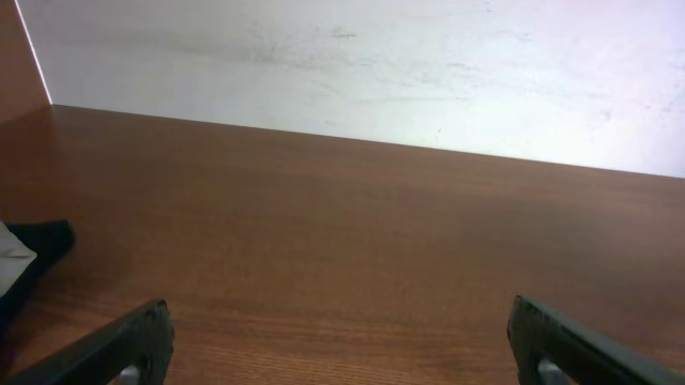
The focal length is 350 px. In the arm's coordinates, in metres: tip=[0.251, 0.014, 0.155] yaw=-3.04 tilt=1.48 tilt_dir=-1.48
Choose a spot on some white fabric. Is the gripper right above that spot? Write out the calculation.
White fabric: at (17, 256)
Spot straight below the gripper: below the image
Error right in the image ≈ -0.265 m
Error up in the image ≈ 0.160 m
Image right, in the arm's axes = (cos(yaw), sin(yaw)) = (cos(-3.04), sin(-3.04)) = (-0.995, -0.101)
Image up, in the arm's axes = (-sin(yaw), cos(yaw)) = (0.101, -0.995)
Move = error right × image right + error up × image up = -0.265 × (-0.995, -0.101) + 0.160 × (0.101, -0.995) = (0.280, -0.132) m
Goal = tip + move = (0.251, 0.014) + (0.280, -0.132) = (0.531, -0.118) m
Distance to move = √(0.280² + (-0.132)²) = 0.310 m
Lined up (within 0.02 m)? 0.310 ≥ 0.02, so no
